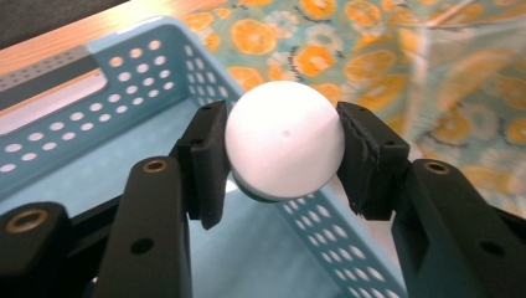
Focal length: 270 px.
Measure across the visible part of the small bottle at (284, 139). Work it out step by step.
Real span ~ 4.0 cm
Opposite edges: (226, 148), (342, 131)
Apparent span = sqrt((342 - 226)**2 + (148 - 131)**2) = 117 px
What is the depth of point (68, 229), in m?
0.061
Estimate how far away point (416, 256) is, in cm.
6.6
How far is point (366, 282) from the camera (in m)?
0.167
